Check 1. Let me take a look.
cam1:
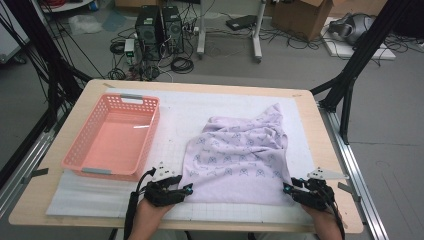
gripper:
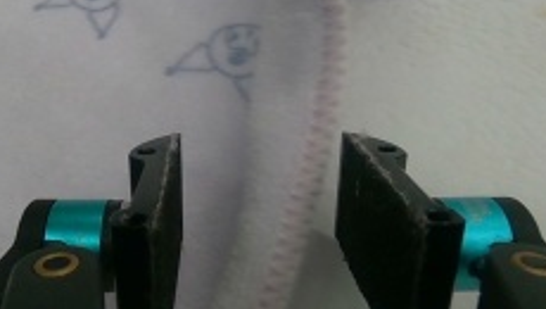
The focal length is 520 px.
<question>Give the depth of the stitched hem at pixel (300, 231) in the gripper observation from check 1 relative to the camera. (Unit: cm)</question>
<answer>~9.7 cm</answer>
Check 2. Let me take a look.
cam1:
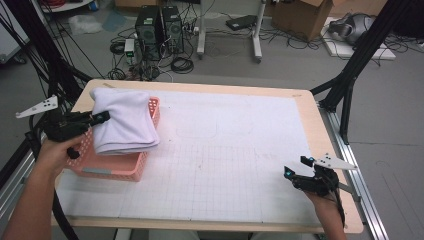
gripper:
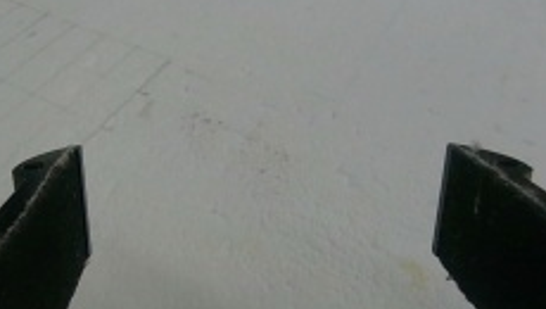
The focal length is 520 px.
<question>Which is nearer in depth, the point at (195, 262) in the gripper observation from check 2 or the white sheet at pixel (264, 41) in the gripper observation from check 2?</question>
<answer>the point at (195, 262) in the gripper observation from check 2</answer>
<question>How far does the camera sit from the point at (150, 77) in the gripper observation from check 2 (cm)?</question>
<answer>~22.0 cm</answer>
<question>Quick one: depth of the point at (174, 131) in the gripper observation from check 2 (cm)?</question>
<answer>~19.9 cm</answer>
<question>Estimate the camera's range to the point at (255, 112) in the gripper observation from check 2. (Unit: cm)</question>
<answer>~20.8 cm</answer>
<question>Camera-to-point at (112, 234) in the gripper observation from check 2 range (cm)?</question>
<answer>~16.7 cm</answer>
